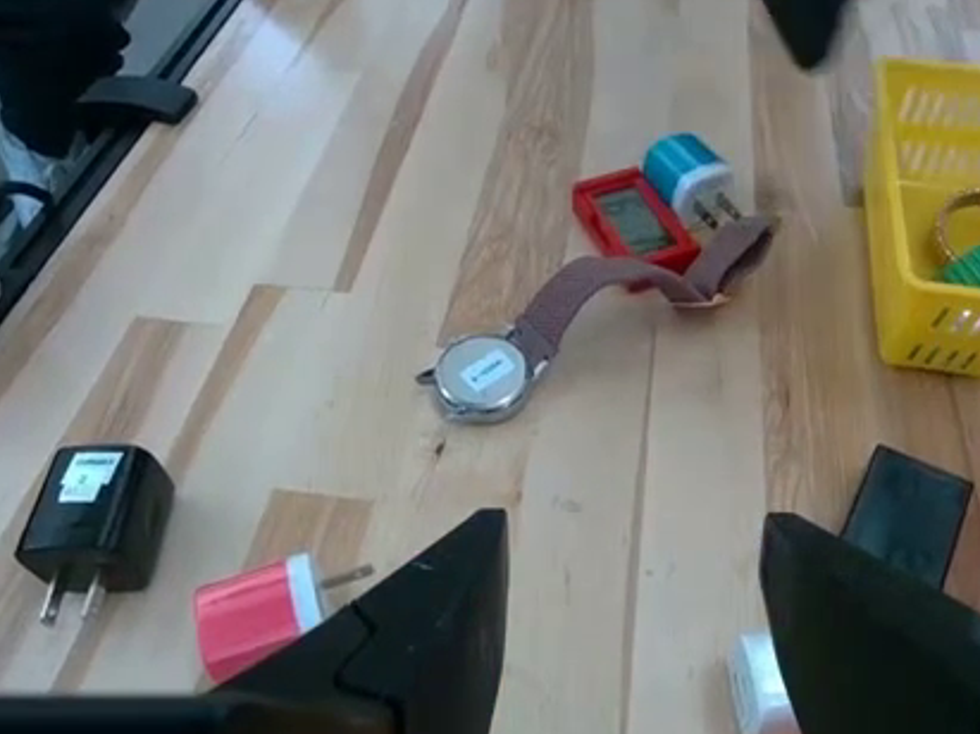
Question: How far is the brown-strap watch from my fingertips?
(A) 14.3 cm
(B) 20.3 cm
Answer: (B) 20.3 cm

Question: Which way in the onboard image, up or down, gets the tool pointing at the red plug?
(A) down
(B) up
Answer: (A) down

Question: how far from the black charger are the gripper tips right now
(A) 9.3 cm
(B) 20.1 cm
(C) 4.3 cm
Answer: (B) 20.1 cm

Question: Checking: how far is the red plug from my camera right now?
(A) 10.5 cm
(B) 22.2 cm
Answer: (B) 22.2 cm

